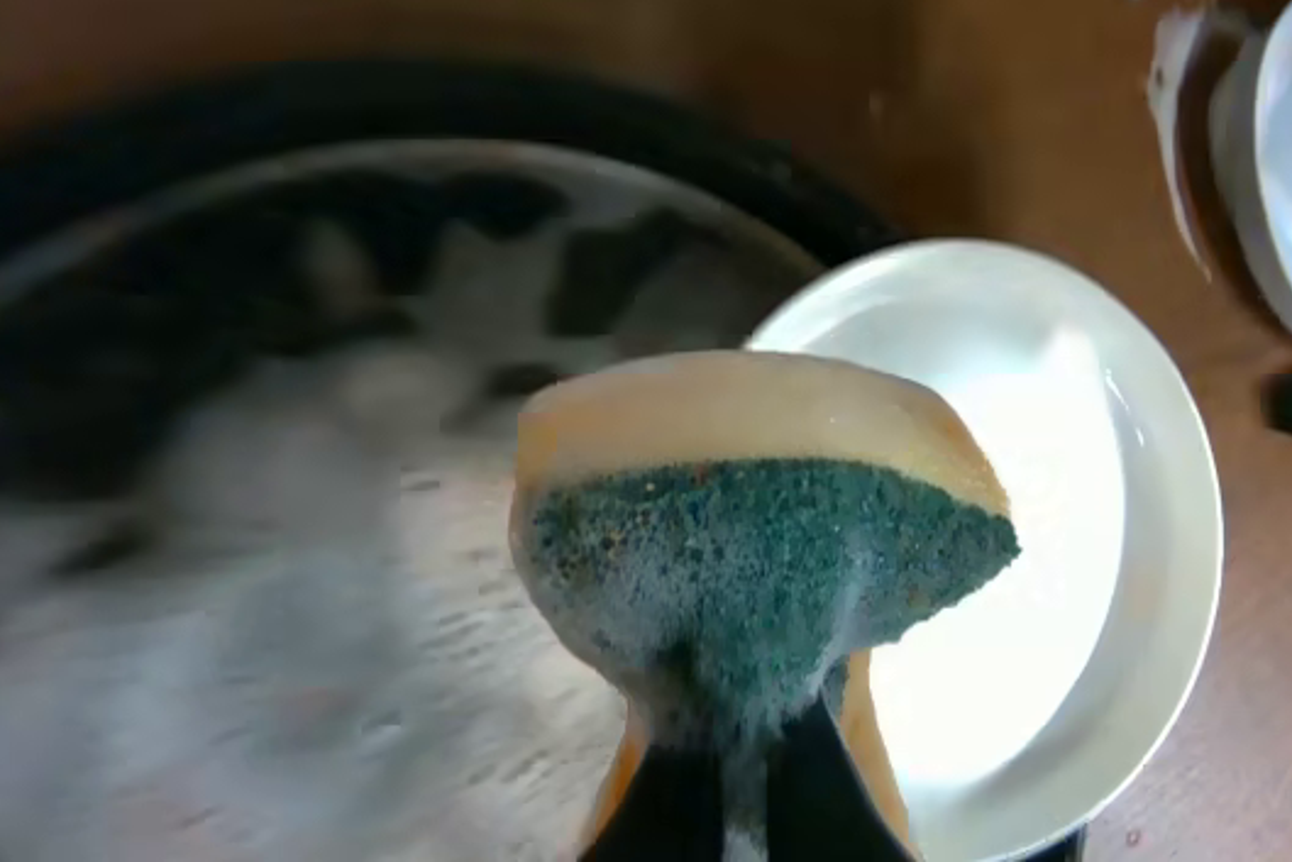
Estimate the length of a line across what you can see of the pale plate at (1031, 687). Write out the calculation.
Actual span ≈ 18.5 cm
Edge pixels: (926, 242), (1114, 794)
Apparent span = sqrt((1114 - 926)^2 + (794 - 242)^2) = 583 px
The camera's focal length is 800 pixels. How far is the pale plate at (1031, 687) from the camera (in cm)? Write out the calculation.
Distance = focal length * actual span / apparent span = 800 * 18.5 / 583 = 25.4 cm
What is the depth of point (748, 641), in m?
0.078
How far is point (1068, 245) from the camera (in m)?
0.321
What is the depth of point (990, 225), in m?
0.302
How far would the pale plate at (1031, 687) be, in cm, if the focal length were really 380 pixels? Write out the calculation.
Distance = focal length * actual span / apparent span = 380 * 18.5 / 583 = 12.1 cm
